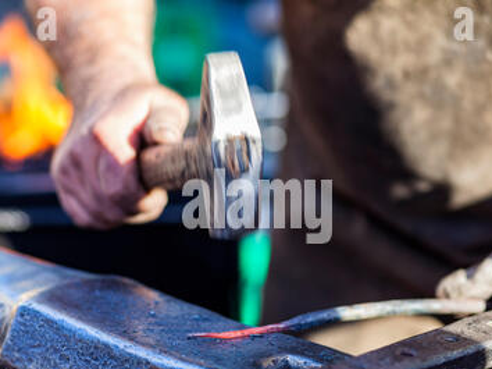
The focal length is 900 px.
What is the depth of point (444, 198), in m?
0.896
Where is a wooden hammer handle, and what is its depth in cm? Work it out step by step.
Pixel: (173, 165)
Opposite edges: (141, 170), (206, 159)
Size in the image = sqrt((206 - 141)**2 + (170 - 159)**2) = 66 px
Real size ~ 5.4 cm
Distance from the camera = focal length * real size / size in the image = 900 * 5.4 / 66 = 73.6 cm
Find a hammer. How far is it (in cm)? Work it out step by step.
Pixel: (214, 145)
Opposite edges: (210, 234), (234, 53)
Size in the image = sqrt((234 - 210)**2 + (234 - 53)**2) = 183 px
Real size ~ 13.0 cm
Distance from the camera = focal length * real size / size in the image = 900 * 13.0 / 183 = 63.9 cm
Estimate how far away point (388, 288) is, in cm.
100.6
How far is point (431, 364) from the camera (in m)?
0.549
